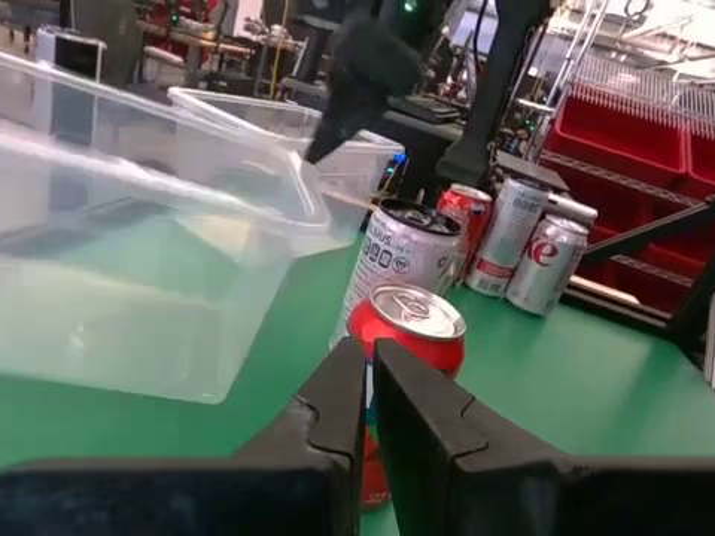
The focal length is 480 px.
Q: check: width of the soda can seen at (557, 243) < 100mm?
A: Yes
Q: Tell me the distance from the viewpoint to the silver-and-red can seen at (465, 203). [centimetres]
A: Approx. 59.1cm
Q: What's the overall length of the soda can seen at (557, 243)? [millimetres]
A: Approx. 122mm
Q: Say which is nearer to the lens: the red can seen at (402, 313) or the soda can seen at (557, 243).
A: The red can
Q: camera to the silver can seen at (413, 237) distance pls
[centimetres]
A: Approx. 27.5cm
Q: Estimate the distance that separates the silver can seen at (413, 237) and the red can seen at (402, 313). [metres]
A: Approx. 0.053m
